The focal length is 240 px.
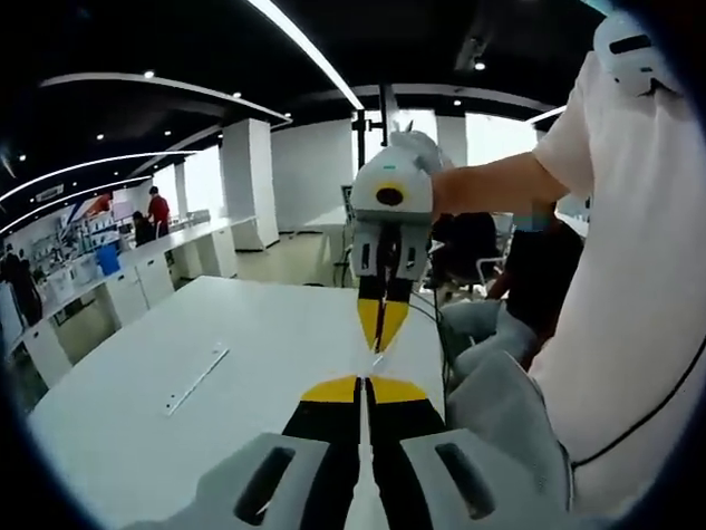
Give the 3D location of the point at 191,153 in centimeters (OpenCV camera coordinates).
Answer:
(-418.6, -285.6, 449.3)

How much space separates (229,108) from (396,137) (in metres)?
4.42

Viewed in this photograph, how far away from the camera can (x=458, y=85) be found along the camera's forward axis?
2.58 meters

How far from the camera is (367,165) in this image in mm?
185

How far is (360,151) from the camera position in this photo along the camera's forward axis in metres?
0.95

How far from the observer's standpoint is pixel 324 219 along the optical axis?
2706 mm

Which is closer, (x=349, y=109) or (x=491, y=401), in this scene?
(x=491, y=401)

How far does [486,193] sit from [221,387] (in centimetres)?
66.4

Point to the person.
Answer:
(634, 278)

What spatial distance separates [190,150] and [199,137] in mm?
769

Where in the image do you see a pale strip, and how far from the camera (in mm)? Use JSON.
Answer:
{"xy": [196, 383], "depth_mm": 446}

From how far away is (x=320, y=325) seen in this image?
70.9cm

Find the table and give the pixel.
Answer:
(119, 444)

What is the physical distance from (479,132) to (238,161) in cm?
476.8

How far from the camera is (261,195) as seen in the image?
4.18m

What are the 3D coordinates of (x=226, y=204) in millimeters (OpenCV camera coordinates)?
(-2546, -1209, 4153)

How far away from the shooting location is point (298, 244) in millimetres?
4522

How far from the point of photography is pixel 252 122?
3.57m

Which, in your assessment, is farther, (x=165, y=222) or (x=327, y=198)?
(x=327, y=198)

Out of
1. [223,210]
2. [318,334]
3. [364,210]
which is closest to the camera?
[364,210]
